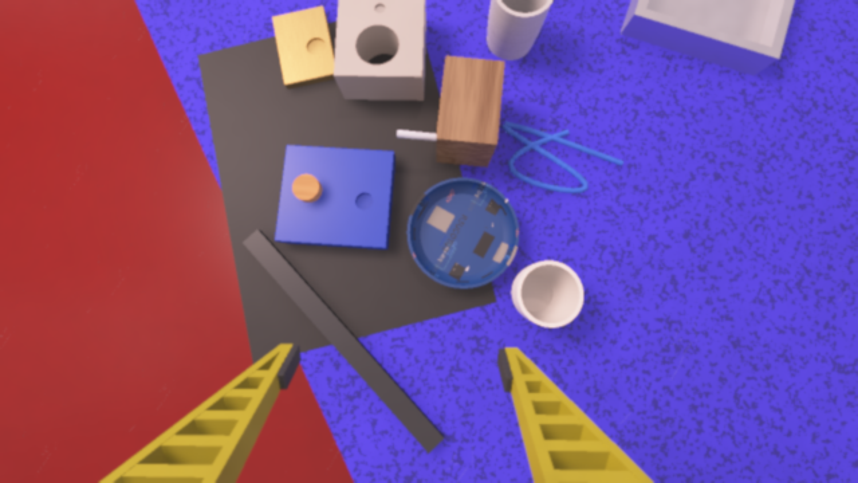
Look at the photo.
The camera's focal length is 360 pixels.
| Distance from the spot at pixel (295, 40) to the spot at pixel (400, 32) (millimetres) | 109 |
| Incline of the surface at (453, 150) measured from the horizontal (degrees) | 90 |
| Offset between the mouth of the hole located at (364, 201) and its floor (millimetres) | 5 |
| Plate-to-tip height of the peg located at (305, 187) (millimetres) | 10 |
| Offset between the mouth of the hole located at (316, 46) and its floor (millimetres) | 3 |
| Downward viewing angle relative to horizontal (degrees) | 82 |
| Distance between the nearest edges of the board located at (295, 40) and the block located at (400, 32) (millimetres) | 7 |
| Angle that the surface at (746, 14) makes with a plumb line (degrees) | 90 |
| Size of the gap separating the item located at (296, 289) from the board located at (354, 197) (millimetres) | 6 |
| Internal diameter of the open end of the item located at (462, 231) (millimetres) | 91 |
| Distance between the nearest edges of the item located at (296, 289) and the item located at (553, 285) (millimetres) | 116 |
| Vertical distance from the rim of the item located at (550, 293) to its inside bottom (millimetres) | 44 |
